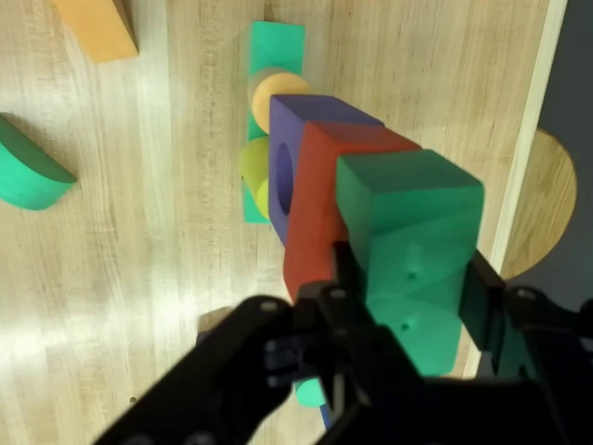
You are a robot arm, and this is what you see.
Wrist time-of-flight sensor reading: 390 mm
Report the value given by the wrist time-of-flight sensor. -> The wrist time-of-flight sensor reads 390 mm.
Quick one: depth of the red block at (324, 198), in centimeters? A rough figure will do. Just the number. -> 17
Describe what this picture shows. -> A black robotic gripper is at a stack of colorful toy blocks, seen from above on a light wooden surface with a few other blocks nearby.
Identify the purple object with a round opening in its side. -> It is a purple toy block with a round hole in it.
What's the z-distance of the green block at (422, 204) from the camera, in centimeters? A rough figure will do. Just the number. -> 13
